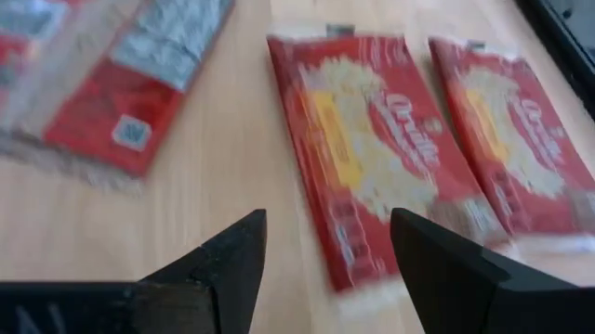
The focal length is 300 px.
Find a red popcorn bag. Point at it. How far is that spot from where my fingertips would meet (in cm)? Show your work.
Where the fingertips would meet: at (329, 220), depth: about 10.9 cm
Red popcorn bag: at (535, 179), depth: about 19.8 cm
Ahead = object depth - fingertip depth = 19.8 - 10.9 = 8.9 cm
Right of the fingertips: about 14.6 cm
Down from the fingertips: about -1.2 cm
Straight-line distance = sqrt(ahead^2 + right^2 + down^2) = sqrt(8.9^2 + 14.6^2 + (-1.2)^2) = 17.1 cm
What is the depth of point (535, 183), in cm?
19.6
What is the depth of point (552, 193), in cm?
19.7
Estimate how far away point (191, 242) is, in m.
0.132
